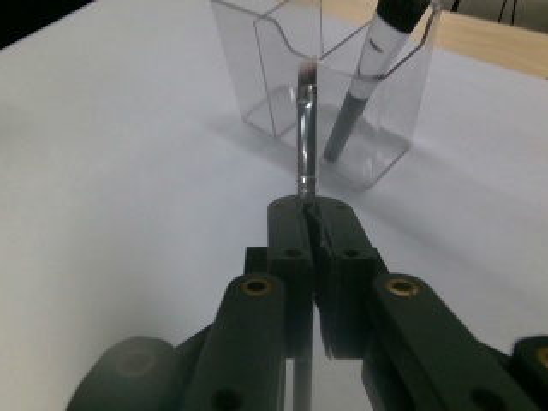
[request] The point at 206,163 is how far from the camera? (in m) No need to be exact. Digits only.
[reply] 0.28
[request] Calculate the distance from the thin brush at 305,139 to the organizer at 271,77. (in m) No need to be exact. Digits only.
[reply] 0.13
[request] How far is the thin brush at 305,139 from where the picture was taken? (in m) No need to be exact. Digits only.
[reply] 0.12
